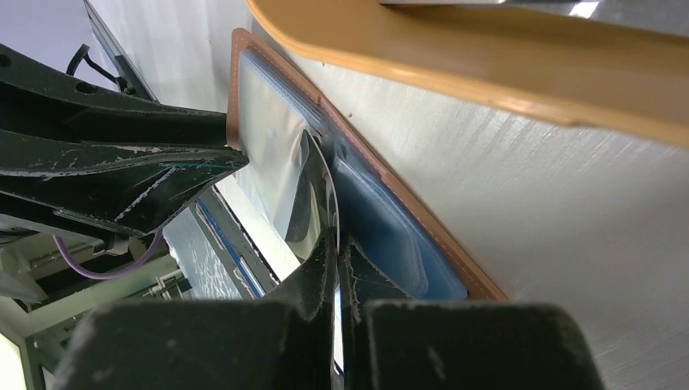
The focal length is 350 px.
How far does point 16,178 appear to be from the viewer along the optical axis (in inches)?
6.24

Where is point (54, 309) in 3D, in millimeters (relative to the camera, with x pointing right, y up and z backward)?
(-3613, -1417, -4368)

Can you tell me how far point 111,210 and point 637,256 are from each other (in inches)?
8.72

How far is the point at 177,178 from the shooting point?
0.19m

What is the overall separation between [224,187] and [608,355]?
0.908 ft

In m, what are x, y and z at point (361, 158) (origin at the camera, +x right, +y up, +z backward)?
(0.007, 0.013, -0.127)

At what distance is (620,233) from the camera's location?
0.07 meters

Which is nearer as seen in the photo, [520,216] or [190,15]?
[520,216]

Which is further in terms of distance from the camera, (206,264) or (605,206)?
(206,264)

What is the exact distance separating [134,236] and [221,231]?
15.7 centimetres

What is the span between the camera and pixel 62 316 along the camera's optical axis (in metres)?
4.40

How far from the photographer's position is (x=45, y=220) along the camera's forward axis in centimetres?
17.8

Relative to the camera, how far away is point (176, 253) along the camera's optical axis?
2.619 feet

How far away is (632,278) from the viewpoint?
7.3 centimetres

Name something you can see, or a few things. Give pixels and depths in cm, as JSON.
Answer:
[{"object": "card", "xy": [313, 187], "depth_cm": 15.0}, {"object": "holder", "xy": [383, 227], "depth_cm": 12.5}]

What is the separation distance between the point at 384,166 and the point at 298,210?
0.204 feet

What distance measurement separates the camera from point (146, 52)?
0.35 metres

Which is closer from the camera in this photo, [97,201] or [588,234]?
[588,234]
